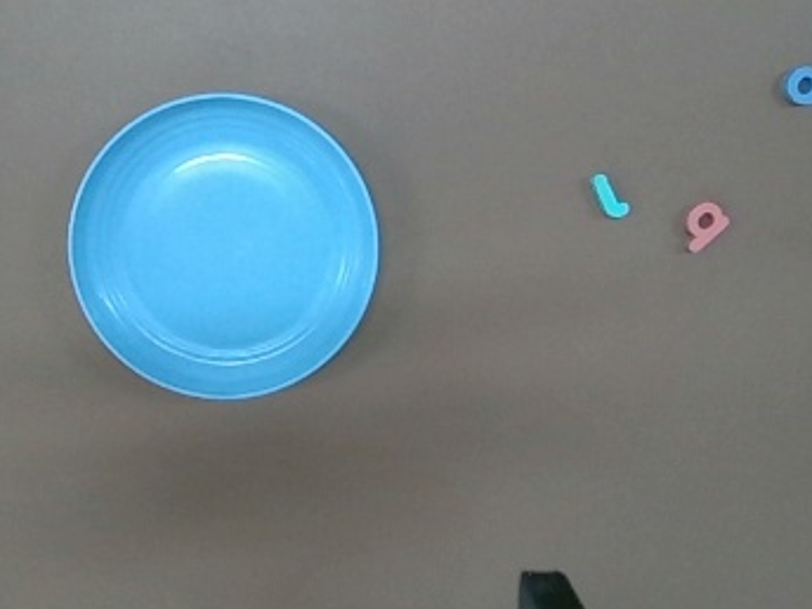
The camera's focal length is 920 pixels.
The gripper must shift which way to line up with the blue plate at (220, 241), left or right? Left
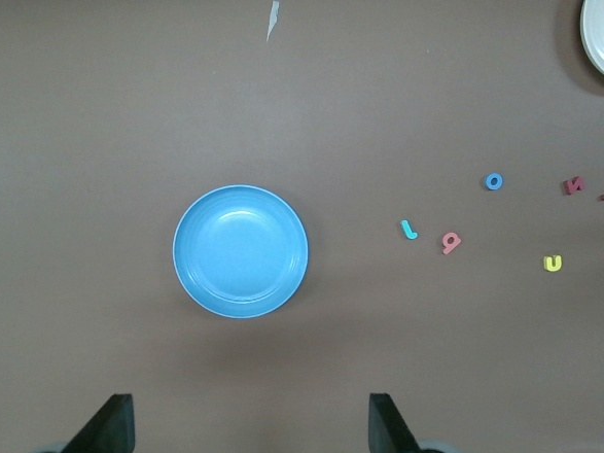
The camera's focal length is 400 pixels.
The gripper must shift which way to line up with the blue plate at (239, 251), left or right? Left
